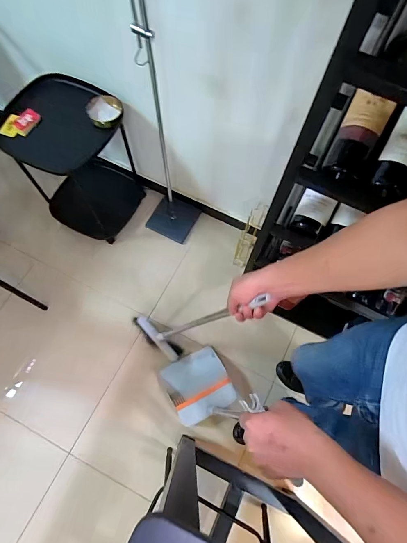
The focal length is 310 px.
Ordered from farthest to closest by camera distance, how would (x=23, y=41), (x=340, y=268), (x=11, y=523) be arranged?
(x=23, y=41) > (x=11, y=523) > (x=340, y=268)

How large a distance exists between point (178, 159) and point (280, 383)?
3.332 feet

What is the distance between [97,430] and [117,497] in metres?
0.26

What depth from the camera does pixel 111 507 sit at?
1.12 meters

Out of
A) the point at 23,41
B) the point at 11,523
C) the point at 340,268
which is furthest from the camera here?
the point at 23,41

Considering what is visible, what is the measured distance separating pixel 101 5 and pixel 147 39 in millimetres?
493

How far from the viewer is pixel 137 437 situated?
3.962ft

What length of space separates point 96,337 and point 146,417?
1.430ft

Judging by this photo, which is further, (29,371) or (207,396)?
(29,371)

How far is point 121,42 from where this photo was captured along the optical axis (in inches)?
50.00

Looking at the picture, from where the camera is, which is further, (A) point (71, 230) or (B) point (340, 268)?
(A) point (71, 230)

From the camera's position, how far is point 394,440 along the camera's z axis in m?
0.40

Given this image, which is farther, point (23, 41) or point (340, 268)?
point (23, 41)

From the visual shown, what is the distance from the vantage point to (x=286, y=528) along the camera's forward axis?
89.2 cm

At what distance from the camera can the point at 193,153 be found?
4.109 ft

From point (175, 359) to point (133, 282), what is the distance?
45.3cm

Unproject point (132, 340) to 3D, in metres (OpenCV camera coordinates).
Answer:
(-0.337, 0.330, 1.438)

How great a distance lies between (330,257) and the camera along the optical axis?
43.2 centimetres

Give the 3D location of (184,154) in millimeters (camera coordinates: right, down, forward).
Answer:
(-75, -462, 1260)

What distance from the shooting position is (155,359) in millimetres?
1306

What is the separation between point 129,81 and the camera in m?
1.44

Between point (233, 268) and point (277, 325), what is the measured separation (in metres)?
0.34

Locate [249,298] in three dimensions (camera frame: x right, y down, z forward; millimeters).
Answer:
(83, 49, 550)
